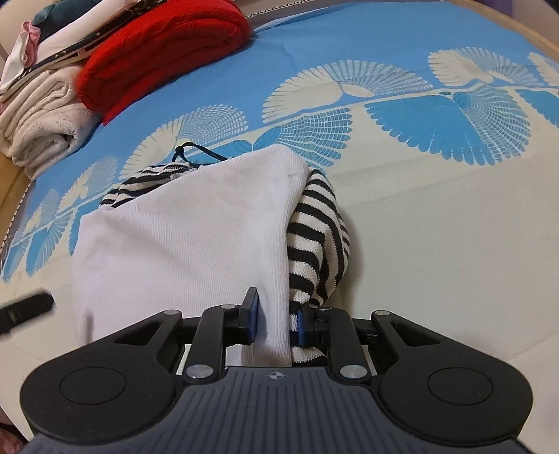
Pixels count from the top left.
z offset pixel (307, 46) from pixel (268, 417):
17.3 inches
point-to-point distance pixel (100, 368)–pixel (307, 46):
25.6 inches
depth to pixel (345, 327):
3.2 inches
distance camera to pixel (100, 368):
1.9 inches
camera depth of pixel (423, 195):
8.7 inches
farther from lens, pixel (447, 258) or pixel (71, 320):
pixel (71, 320)
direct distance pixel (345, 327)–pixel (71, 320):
16.4 inches
